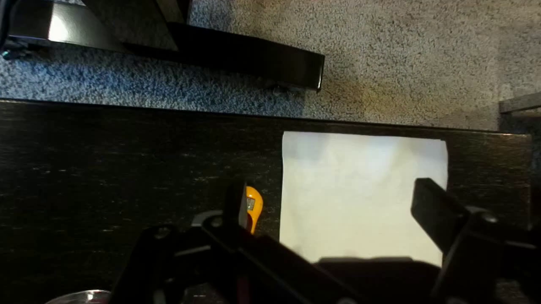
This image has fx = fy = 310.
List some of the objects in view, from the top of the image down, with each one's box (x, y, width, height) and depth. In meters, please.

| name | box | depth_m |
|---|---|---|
| black furniture leg | [8, 0, 317, 91] | 0.447 |
| white paper sheet | [280, 132, 168, 134] | 0.296 |

